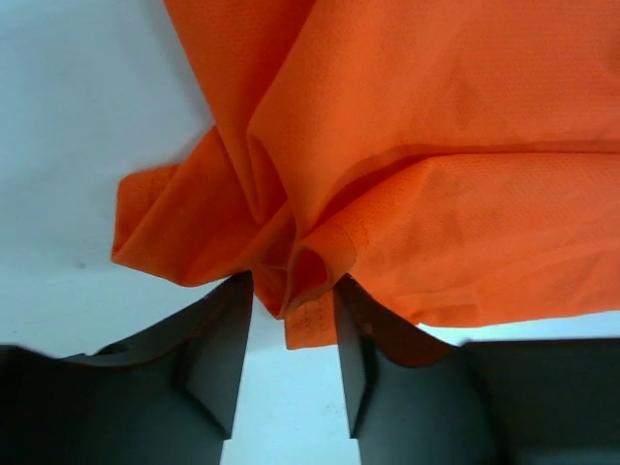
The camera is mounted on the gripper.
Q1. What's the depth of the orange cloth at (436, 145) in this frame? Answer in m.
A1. 0.129 m, roughly.

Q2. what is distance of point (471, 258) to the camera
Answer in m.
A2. Roughly 0.153 m from the viewpoint.

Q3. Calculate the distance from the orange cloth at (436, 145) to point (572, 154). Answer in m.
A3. About 0.053 m apart.

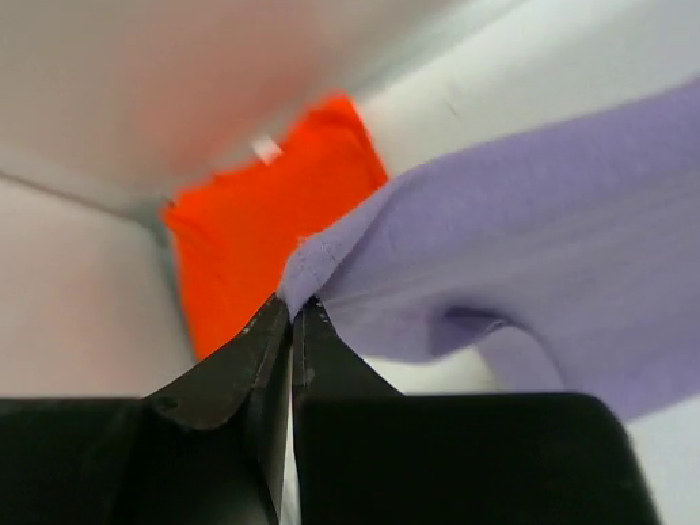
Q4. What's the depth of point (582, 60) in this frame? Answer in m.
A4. 0.456 m, roughly.

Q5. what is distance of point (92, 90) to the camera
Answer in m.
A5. Roughly 0.418 m from the viewpoint.

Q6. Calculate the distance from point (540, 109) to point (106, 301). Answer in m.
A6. About 0.458 m apart.

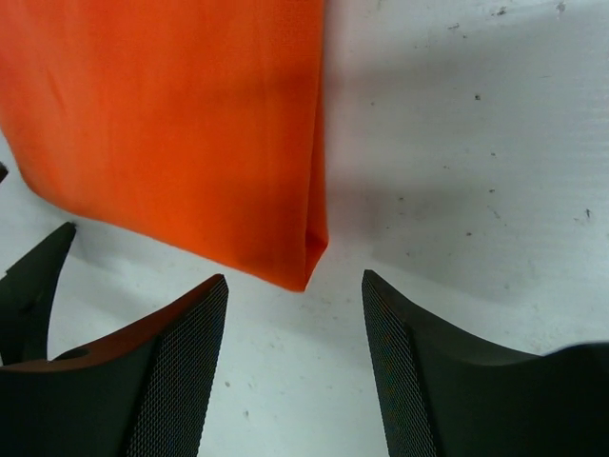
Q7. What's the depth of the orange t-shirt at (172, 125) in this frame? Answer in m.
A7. 0.185 m, roughly.

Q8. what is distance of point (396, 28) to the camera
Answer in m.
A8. Roughly 0.121 m from the viewpoint.

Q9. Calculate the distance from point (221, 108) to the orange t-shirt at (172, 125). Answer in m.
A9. About 0.036 m apart.

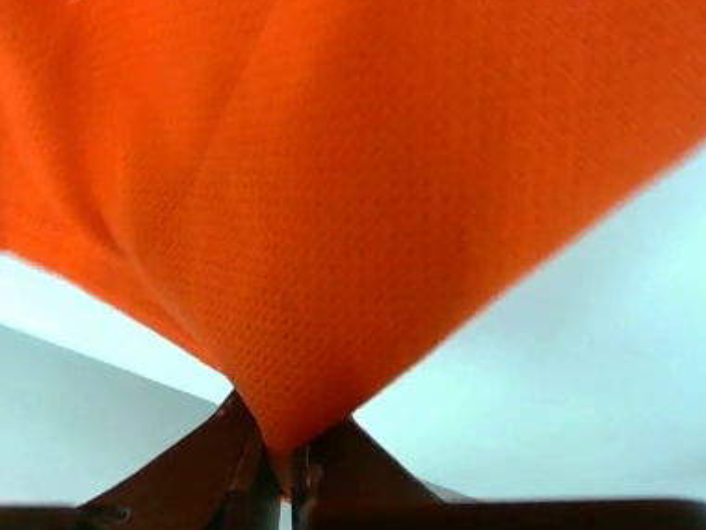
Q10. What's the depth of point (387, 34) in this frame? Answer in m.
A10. 0.101 m, roughly.

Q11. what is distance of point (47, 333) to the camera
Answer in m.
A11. Roughly 0.278 m from the viewpoint.

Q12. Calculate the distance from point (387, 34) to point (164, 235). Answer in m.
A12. About 0.057 m apart.

